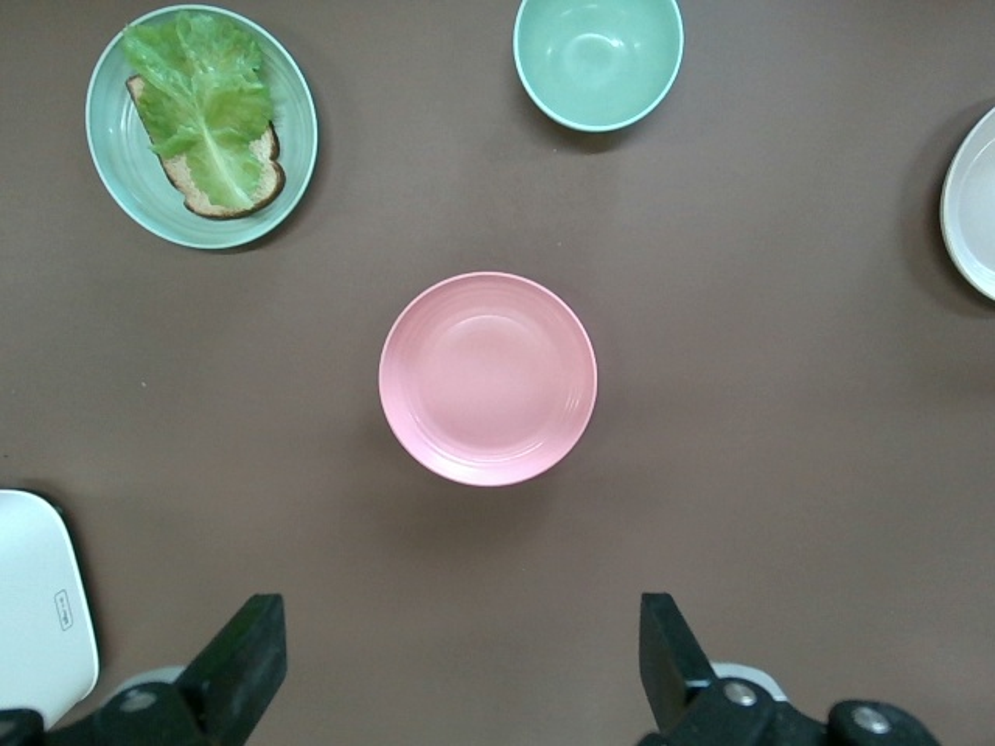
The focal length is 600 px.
Q: How far does the hand need to go straight ahead to be even with the pink plate near (x=488, y=372)?
[a] 0.715 m
[b] 0.410 m
[c] 1.250 m
A: [b]
